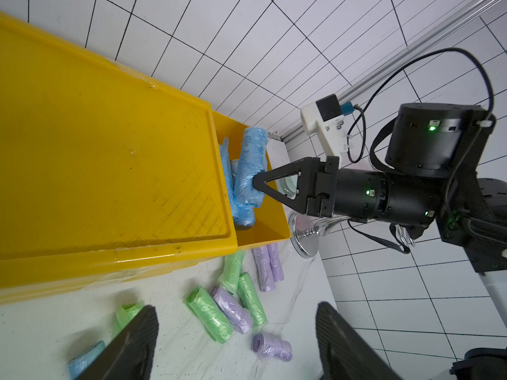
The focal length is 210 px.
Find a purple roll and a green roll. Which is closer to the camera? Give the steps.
Purple roll: pixel (239, 315), depth ≈ 42.9 cm
Green roll: pixel (201, 302), depth ≈ 38.6 cm
Depths: 38.6 < 42.9
Closer to the camera: green roll
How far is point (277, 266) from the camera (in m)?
0.551
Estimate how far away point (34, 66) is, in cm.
16.3
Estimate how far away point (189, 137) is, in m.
0.245
